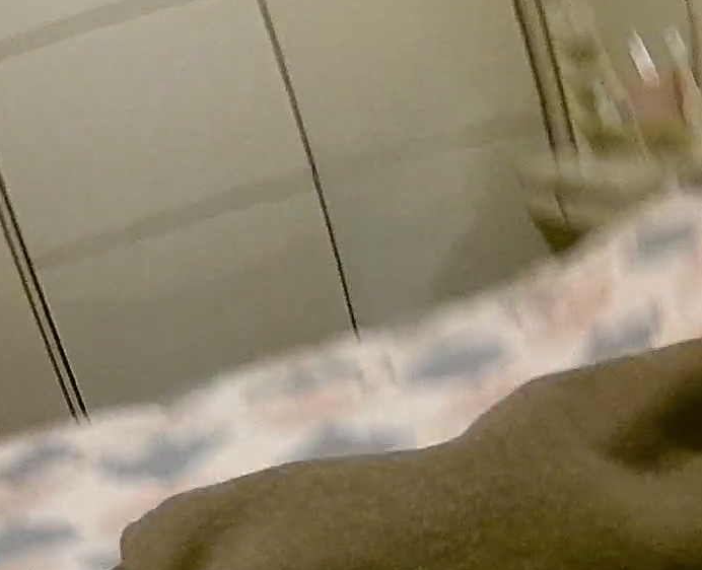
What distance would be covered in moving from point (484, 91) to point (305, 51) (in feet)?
1.728

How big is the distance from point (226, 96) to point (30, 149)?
53.9 cm

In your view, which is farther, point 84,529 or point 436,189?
point 436,189

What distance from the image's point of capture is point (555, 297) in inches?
41.83

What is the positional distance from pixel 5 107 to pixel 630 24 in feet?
5.352

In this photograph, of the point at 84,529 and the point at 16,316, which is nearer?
the point at 84,529

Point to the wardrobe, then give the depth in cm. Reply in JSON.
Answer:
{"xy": [241, 98], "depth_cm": 196.5}

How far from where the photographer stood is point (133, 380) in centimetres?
202.1

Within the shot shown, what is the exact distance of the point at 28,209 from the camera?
73.79 inches

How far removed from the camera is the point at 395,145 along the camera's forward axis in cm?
208.6

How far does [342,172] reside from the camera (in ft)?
6.772

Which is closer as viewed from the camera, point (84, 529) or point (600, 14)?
point (84, 529)

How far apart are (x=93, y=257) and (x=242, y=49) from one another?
27.35 inches

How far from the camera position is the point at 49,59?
1.821 meters

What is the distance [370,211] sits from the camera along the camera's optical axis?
6.892 ft

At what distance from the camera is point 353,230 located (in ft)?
6.877

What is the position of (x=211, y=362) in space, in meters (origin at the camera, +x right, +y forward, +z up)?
(-0.389, 2.066, -0.215)

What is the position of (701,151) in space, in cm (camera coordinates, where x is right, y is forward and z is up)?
(82.2, 160.1, 33.2)
